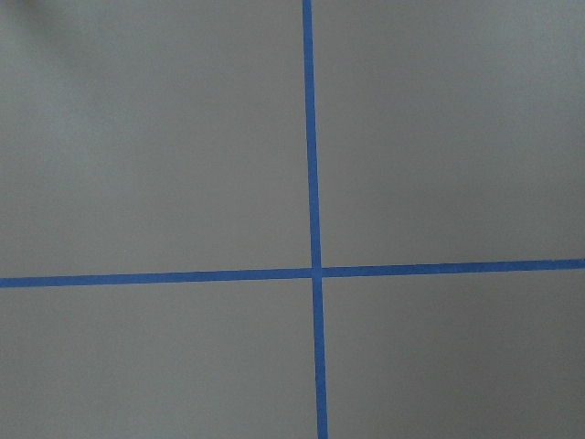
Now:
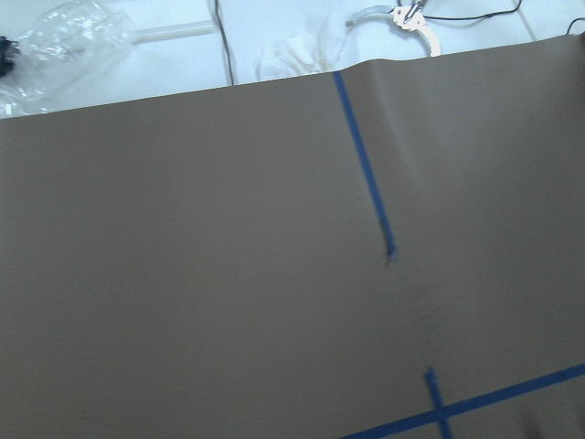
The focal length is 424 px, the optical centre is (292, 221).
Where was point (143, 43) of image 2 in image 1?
out of view
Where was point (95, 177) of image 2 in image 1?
out of view
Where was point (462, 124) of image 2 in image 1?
out of view
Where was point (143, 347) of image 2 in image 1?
[411, 149]
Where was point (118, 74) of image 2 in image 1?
out of view
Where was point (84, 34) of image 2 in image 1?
out of view
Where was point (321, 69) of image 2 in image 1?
out of view
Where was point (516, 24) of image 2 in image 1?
out of view
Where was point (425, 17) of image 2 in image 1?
out of view
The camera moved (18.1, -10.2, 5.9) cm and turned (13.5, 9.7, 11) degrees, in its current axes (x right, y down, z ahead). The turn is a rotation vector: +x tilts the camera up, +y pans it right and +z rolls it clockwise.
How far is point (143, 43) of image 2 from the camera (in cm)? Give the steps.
In image 1: out of view, so can't triangulate
Depth by eye ≈ 64.5 cm
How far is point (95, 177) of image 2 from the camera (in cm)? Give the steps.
In image 1: out of view, so can't triangulate
Depth by eye ≈ 45.4 cm
